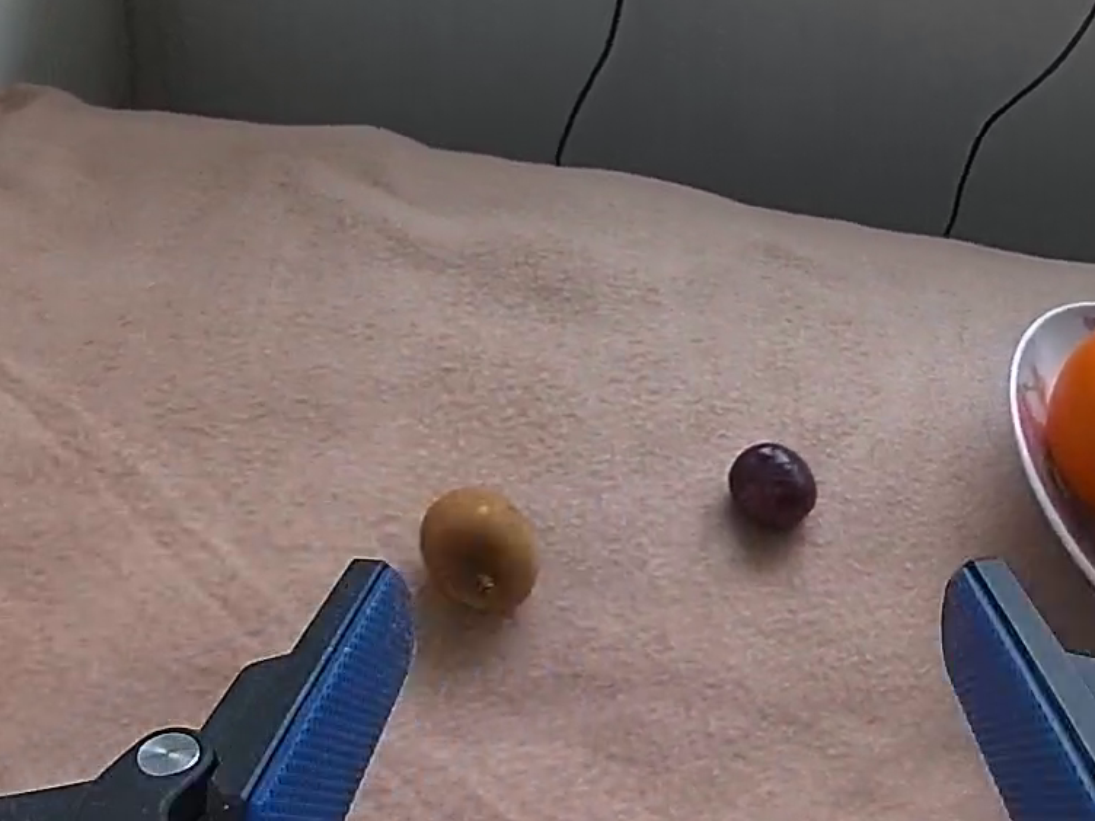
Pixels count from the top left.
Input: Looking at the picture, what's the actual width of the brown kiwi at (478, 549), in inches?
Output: roughly 1.1 in
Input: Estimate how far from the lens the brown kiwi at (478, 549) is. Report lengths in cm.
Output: roughly 19.2 cm
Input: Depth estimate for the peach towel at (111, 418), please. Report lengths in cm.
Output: roughly 20.8 cm
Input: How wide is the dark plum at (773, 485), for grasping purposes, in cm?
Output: roughly 2.5 cm
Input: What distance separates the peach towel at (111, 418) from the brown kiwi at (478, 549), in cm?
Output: roughly 11.3 cm
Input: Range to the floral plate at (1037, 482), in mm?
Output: roughly 237 mm
